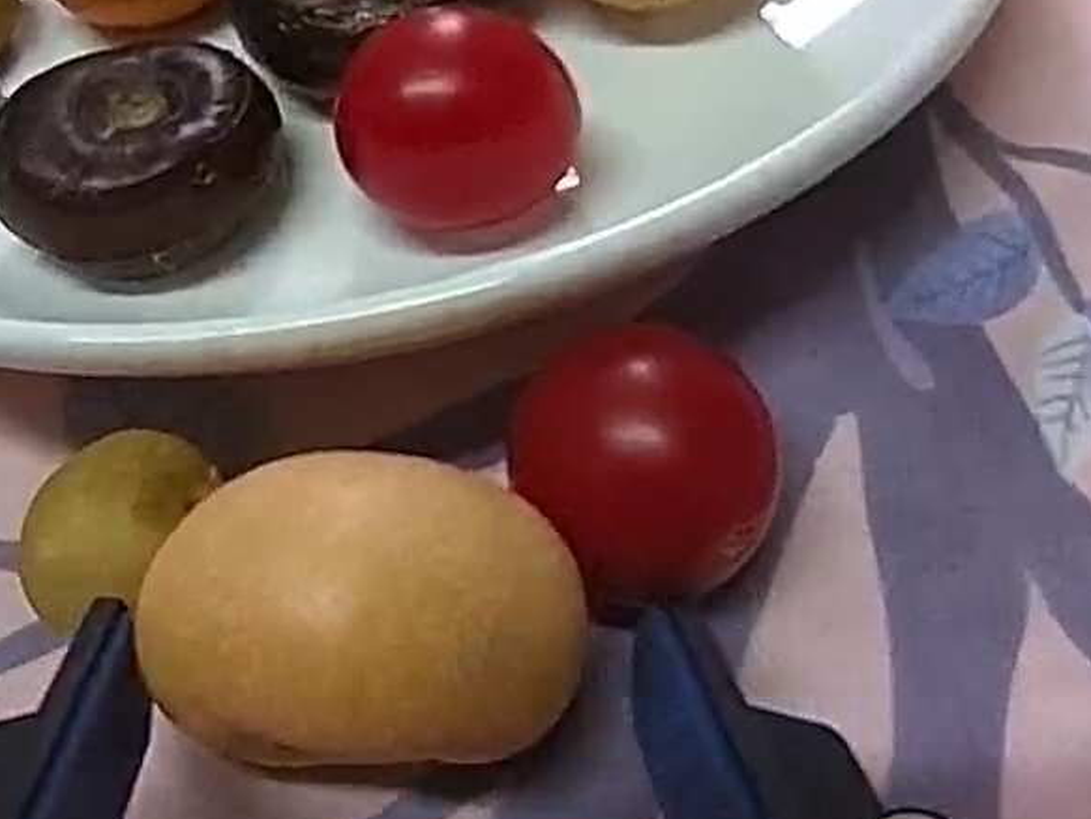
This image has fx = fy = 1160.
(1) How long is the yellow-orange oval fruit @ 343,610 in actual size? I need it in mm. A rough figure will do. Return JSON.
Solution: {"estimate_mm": 44}
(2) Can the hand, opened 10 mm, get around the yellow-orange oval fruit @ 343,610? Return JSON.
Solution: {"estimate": false}
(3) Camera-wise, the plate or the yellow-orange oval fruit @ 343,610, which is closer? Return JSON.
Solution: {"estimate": "yellow-orange oval fruit"}
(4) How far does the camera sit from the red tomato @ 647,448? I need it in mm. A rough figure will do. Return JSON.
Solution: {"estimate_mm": 117}
